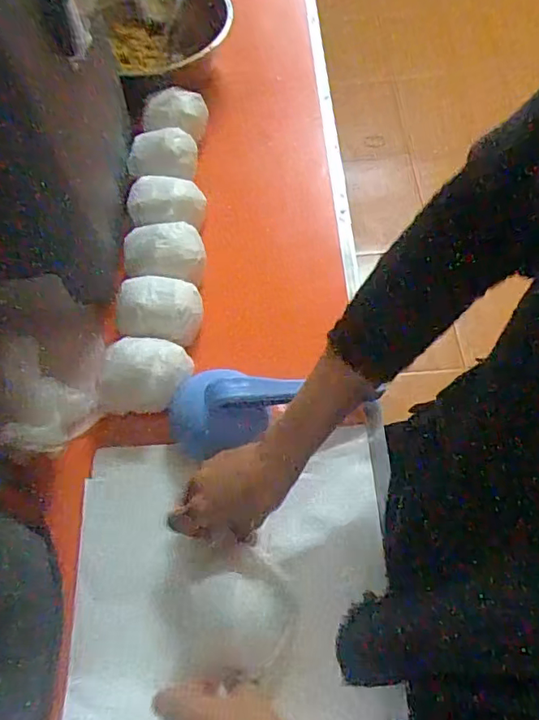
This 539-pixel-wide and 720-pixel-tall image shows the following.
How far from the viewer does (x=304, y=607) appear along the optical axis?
0.456 m

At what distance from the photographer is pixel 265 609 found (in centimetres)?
45.6

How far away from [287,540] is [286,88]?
71.6cm

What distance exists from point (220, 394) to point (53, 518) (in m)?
0.192

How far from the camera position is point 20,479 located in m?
0.494

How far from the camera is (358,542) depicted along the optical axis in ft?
1.552

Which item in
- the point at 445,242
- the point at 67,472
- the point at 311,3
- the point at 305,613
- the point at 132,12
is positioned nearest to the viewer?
the point at 445,242

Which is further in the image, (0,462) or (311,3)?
(311,3)

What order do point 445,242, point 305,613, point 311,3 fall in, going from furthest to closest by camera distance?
point 311,3, point 305,613, point 445,242

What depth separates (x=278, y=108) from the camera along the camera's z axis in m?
0.854

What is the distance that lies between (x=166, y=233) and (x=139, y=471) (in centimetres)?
25.8

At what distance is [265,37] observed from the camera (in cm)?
85.4

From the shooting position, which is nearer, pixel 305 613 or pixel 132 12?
pixel 305 613

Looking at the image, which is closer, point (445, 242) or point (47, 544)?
point (445, 242)

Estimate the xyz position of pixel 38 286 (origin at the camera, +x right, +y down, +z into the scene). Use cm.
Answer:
(-23.4, -7.4, 54.9)

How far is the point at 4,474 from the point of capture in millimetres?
488

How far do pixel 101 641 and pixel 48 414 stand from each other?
0.683ft

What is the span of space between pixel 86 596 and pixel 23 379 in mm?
207

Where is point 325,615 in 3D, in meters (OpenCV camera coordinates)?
(0.046, 0.213, 0.452)

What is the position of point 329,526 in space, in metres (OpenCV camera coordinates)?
(0.053, 0.148, 0.480)

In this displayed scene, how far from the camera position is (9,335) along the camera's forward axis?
523 millimetres

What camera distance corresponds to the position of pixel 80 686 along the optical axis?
438 mm

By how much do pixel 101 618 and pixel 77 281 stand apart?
0.327m
